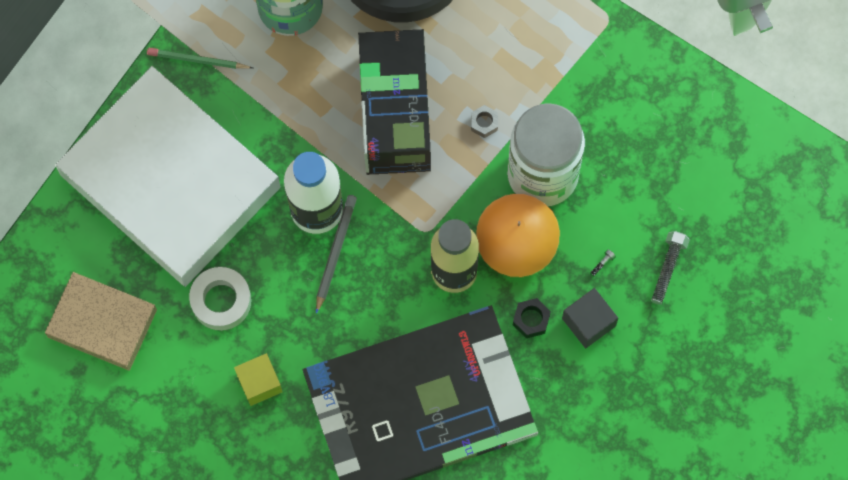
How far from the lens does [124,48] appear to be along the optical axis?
10.458 feet

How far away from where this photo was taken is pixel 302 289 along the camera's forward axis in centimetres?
234.7

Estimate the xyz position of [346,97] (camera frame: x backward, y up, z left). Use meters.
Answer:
(-2.396, 0.139, 0.076)

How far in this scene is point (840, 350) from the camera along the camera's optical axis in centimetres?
232.7

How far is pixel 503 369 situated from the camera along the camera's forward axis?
2.31m

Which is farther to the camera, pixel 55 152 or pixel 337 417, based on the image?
pixel 55 152

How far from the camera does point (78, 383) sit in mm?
2325

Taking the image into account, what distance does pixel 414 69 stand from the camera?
2.33m

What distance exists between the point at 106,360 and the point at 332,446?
0.758 ft

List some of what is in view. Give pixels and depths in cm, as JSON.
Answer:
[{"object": "jar", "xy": [546, 153], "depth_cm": 225.2}, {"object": "block", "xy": [258, 379], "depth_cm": 229.1}]

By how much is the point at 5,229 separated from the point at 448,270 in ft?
3.36

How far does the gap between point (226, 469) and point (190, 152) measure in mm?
304

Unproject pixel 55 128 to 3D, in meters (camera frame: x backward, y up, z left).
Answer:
(-3.160, 0.143, 0.474)

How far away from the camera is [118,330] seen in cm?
231.6

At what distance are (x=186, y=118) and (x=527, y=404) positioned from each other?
425 mm

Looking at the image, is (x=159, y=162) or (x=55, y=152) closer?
(x=159, y=162)

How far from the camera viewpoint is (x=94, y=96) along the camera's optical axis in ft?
10.40
